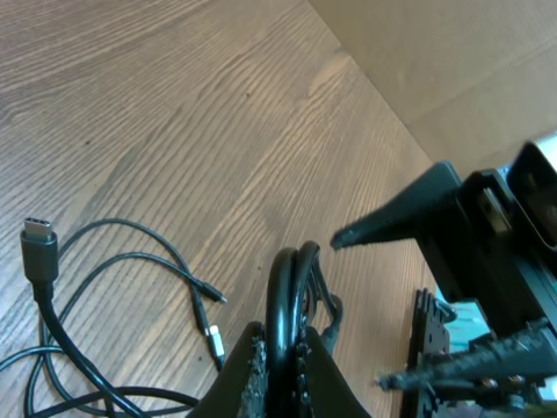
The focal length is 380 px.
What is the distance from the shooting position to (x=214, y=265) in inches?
15.86

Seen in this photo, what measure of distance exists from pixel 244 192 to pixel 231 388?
412mm

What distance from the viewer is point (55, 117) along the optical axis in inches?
13.62

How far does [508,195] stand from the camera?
0.206 metres

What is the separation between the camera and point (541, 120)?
778 millimetres

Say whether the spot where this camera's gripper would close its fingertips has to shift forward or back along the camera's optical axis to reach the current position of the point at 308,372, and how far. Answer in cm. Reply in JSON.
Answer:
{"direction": "back", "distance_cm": 2.7}

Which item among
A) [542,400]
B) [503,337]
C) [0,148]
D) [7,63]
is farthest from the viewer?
[542,400]

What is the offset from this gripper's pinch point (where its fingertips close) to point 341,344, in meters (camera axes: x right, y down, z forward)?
(0.081, 0.142, 0.393)

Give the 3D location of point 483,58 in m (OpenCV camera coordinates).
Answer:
(0.415, -0.304, 0.748)

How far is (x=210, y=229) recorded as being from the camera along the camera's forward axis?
1.365 feet

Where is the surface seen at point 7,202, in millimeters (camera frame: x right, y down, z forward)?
(-211, -5, 297)

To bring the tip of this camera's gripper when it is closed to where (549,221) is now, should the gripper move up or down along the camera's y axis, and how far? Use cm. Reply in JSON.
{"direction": "up", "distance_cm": 2.8}

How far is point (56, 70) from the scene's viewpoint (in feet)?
1.193

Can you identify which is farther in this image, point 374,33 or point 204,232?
point 374,33

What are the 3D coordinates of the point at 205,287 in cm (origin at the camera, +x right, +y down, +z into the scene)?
(-7.2, 7.8, 37.7)

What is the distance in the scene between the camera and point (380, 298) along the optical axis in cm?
58.0

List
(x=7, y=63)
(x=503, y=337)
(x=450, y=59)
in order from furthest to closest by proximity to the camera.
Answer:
(x=450, y=59) > (x=7, y=63) > (x=503, y=337)

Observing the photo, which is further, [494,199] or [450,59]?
[450,59]

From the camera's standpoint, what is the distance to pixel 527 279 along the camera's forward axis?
184 mm

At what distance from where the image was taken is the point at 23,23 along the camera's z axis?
35.8 cm

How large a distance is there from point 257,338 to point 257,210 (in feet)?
1.288

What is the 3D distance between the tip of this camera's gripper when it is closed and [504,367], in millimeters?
131

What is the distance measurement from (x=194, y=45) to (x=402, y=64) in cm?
49.8

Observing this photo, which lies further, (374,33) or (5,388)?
(374,33)

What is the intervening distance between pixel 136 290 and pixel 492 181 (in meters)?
0.294

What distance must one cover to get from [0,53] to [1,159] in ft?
0.339

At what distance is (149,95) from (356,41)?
1.817 ft
